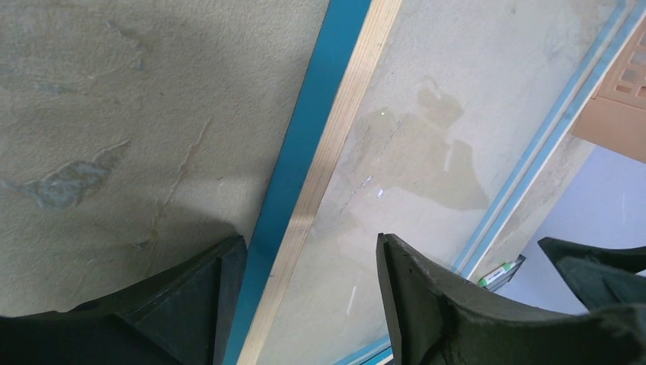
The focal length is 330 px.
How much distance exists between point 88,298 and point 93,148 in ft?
0.198

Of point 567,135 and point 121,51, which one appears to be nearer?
point 121,51

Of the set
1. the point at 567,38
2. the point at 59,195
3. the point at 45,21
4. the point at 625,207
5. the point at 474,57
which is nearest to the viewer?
the point at 45,21

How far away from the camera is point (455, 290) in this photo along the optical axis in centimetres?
8.2

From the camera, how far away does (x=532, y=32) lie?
0.221 metres

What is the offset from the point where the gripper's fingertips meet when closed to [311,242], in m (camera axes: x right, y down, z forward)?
(-0.001, 0.008, 0.040)

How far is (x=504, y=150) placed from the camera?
30.9 centimetres

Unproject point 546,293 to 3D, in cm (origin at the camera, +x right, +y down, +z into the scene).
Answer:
(48.4, 23.8, 71.7)

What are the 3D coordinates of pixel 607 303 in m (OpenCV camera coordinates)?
(0.253, 0.107, 0.293)

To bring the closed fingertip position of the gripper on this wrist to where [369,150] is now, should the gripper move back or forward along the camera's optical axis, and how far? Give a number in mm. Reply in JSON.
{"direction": "forward", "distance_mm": 28}

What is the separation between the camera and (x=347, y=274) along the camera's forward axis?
0.238 meters

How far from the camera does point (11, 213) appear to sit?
89 millimetres

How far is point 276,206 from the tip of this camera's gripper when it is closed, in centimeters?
2.2

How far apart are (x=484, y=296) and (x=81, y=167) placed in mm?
115

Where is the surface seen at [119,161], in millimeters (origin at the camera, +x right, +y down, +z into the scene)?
(-64, -7, 100)

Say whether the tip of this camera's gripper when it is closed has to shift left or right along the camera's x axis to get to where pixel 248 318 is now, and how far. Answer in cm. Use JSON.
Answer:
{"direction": "left", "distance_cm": 3.1}

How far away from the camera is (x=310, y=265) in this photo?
0.200m

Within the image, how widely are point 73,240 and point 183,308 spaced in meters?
0.050

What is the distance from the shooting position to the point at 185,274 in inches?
3.65

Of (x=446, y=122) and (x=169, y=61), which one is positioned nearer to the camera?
(x=169, y=61)

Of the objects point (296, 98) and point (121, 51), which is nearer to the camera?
point (121, 51)

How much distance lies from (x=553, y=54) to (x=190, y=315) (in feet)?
1.038

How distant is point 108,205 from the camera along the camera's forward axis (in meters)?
0.105

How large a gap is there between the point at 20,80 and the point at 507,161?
1.184ft

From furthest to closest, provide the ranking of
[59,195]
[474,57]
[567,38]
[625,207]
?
1. [625,207]
2. [567,38]
3. [474,57]
4. [59,195]

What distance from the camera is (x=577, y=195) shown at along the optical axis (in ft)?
2.147

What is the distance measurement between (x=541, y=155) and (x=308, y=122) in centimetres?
32.7
